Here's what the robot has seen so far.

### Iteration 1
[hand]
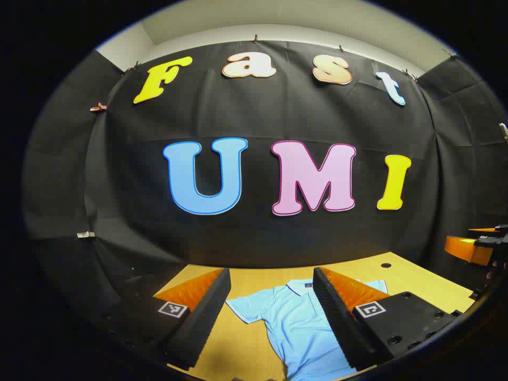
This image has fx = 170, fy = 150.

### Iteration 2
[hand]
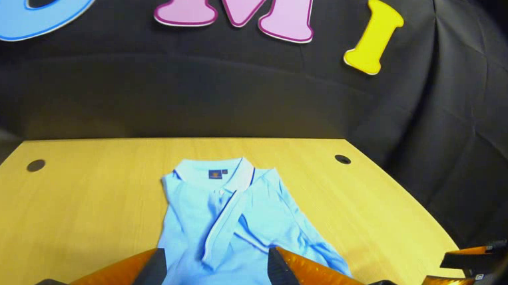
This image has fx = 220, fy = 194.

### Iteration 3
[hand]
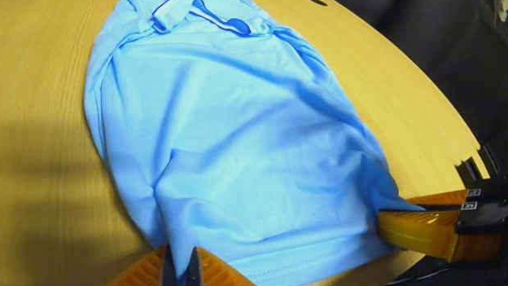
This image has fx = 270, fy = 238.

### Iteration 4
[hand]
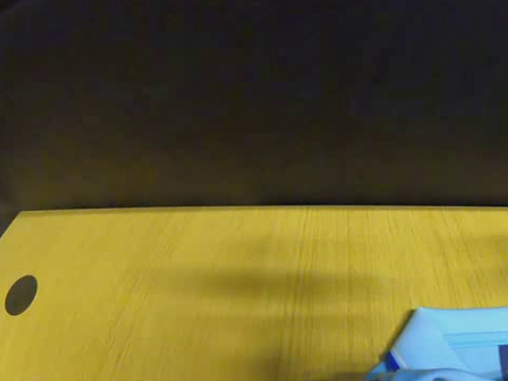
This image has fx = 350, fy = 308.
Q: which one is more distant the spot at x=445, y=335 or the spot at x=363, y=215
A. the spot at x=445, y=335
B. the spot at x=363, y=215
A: B
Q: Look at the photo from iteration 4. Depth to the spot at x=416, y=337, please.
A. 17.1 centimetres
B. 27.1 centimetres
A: A
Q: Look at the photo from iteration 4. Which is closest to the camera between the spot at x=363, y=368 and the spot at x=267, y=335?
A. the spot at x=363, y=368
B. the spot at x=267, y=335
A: A
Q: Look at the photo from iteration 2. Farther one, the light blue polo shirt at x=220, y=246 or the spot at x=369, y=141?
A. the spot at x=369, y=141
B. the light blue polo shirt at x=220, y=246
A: A
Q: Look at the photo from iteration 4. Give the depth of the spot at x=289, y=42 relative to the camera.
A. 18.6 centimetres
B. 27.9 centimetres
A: A
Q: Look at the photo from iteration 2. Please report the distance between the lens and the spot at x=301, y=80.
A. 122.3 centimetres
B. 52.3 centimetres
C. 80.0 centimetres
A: B
